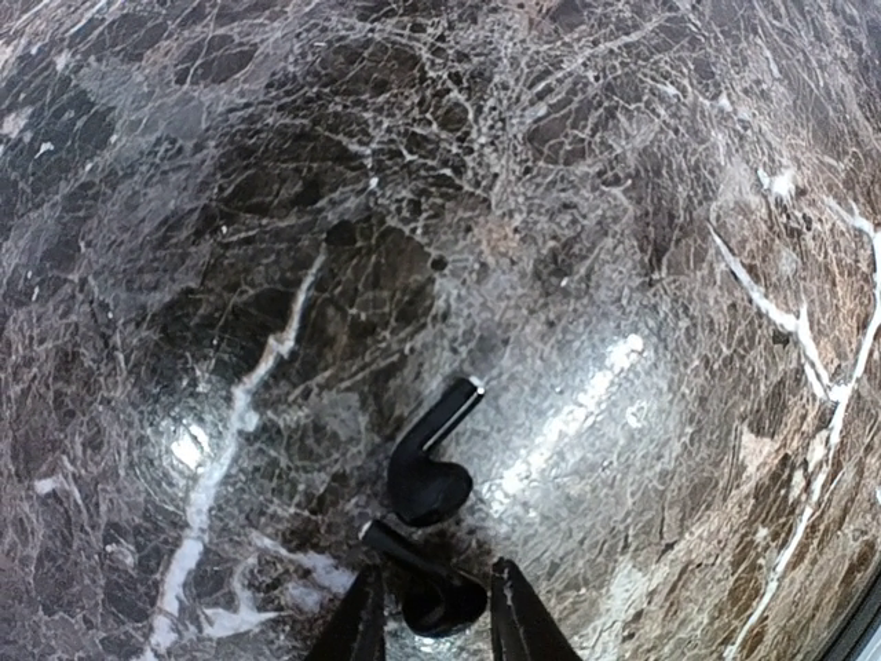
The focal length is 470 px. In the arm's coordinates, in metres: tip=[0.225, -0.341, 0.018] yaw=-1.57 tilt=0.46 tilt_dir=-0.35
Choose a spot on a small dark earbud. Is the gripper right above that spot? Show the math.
Small dark earbud: at (430, 489)
Where the gripper would land: (440, 582)
Offset right in the image ≈ -0.003 m
Offset up in the image ≈ 0.025 m
Image right, in the arm's axes = (cos(yaw), sin(yaw)) = (cos(-1.57), sin(-1.57)) = (0.001, -1.000)
Image up, in the arm's axes = (-sin(yaw), cos(yaw)) = (1.000, 0.001)
Move = offset right · image right + offset up · image up = -0.003 · (0.001, -1.000) + 0.025 · (1.000, 0.001) = (0.025, 0.003) m
New position = tip + move = (0.225, -0.341) + (0.025, 0.003) = (0.250, -0.338) m
Length of the move = √(0.025² + 0.003²) = 0.025 m
Lined up (within 0.02 m)? 0.025 ≥ 0.02, so no
